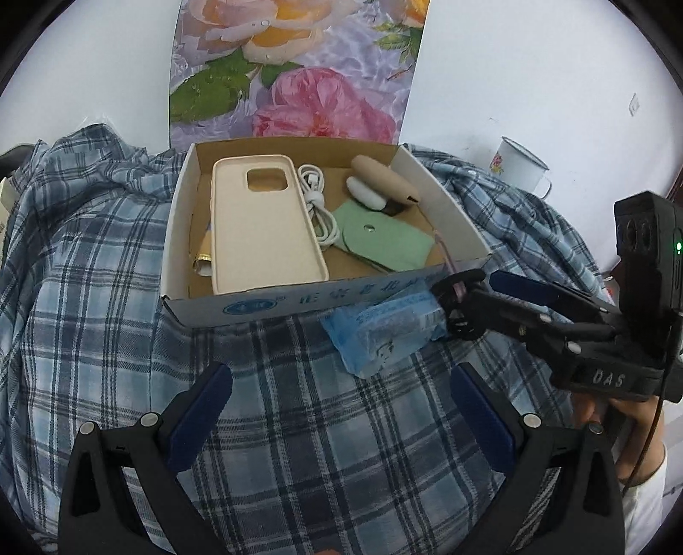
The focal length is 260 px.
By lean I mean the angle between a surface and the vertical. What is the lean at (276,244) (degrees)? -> 85 degrees
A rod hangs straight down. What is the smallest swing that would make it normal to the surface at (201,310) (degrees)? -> 87 degrees
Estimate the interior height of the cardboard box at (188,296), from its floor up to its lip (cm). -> 4 cm
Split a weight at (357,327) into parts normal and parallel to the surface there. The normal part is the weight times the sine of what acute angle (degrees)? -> 57 degrees
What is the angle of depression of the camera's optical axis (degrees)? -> 50 degrees
